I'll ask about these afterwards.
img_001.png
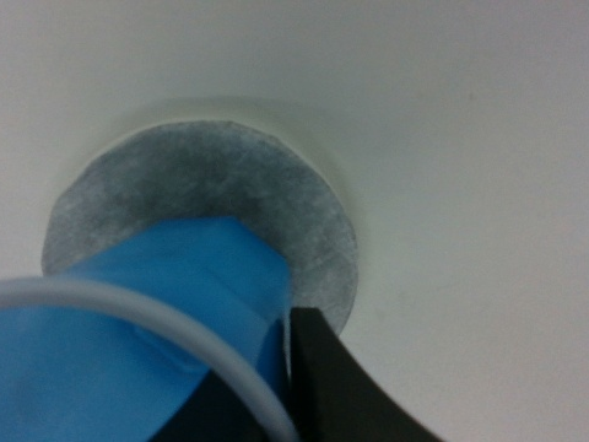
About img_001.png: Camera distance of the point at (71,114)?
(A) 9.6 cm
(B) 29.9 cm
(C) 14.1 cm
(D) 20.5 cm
C
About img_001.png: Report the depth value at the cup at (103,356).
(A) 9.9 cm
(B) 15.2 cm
B
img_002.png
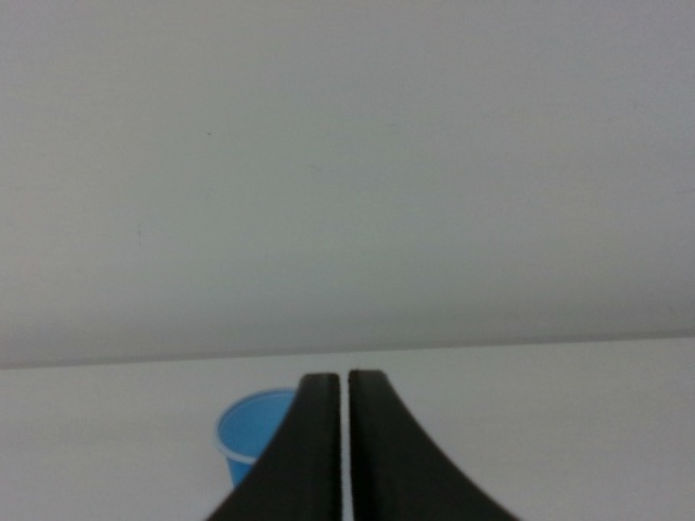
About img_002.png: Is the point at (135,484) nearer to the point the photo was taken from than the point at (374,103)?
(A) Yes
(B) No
A
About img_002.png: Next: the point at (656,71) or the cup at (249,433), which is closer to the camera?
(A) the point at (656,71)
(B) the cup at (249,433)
B
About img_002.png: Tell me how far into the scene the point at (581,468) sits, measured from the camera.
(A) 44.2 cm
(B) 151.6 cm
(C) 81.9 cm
A
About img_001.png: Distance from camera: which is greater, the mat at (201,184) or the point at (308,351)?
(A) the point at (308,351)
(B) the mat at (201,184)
B
